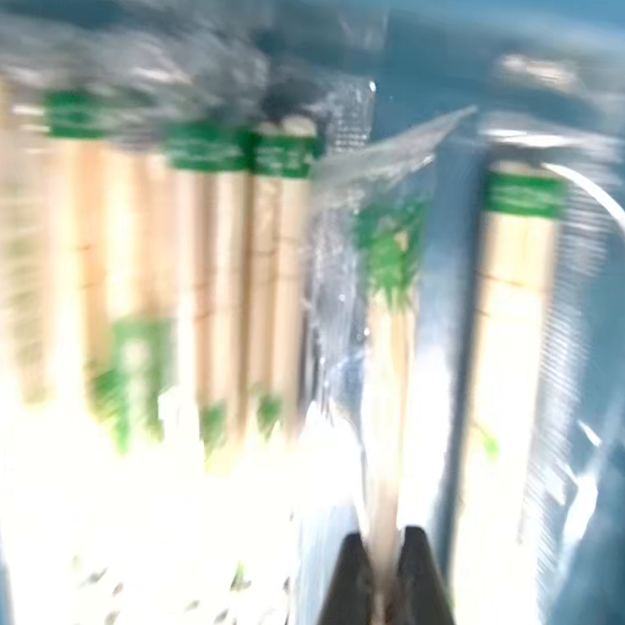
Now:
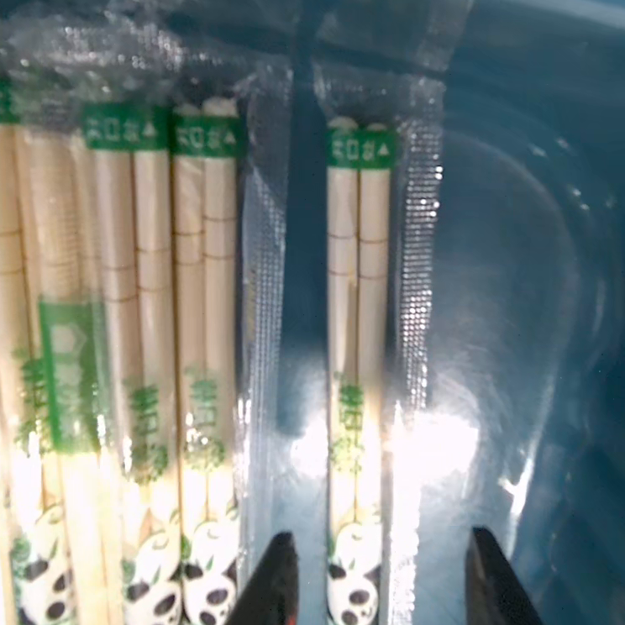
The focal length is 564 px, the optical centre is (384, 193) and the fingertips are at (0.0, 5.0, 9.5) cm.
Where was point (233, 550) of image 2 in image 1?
[291, 565]
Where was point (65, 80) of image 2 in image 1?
[148, 97]
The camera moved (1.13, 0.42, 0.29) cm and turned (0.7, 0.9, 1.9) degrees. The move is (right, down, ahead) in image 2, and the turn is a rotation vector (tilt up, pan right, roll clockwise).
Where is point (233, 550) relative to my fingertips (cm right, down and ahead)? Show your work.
Same point in image 1: (291, 565)
Lens distortion: small
With the camera's turn undone = (291, 565) rotated by (-0.7, -0.9, -1.9) degrees = (294, 579)
Parallax in x = 294 - 233 = 61 px
Pixels from centre = 294 - 384 = -90 px
Depth = (focal length × move right - pixels from centre × move ahead) / parallax = (564 × 1.13 - (-90) × 0.29) / 61 = (637.32 - (-26.1)) / 61 = 663.42 / 61 = 10.9 cm
Right of the camera ≈ -2.9 cm
Down from the camera ≈ 6.5 cm
Offset = (right, down, depth) - fingertips = (-2.9, 6.5, 10.9) - (0.0, 5.0, 9.5) = (-2.9, 1.5, 1.4) cm
If I closed now, would that point be between the fingertips? no
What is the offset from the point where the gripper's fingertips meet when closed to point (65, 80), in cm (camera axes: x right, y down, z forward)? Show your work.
Same point in image 1: (148, 97)
Lens distortion: small
With the camera's turn undone = (148, 97) rotated by (-0.7, -0.9, -1.9) degrees = (135, 112)
Parallax in x = 135 - 65 = 70 px
Pixels from centre = 135 - 384 = -249 px
Depth = (focal length × move right - pixels from centre × move ahead) / parallax = (564 × 1.13 - (-249) × 0.29) / 70 = (637.32 - (-72.21)) / 70 = 709.53 / 70 = 10.1 cm
Right of the camera = (x - centre x) × depth / focal length = (65 - 384) × 10.1 / 564 = -5.7 cm
Down from the camera = (y - centre y) × depth / focal length = (80 - 193) × 10.1 / 564 = -2.0 cm
Offset = (right, down, depth) - fingertips = (-5.7, -2.0, 10.1) - (0.0, 5.0, 9.5) = (-5.7, -7.0, 0.6) cm
If I closed now, would that point be between the fingertips? no
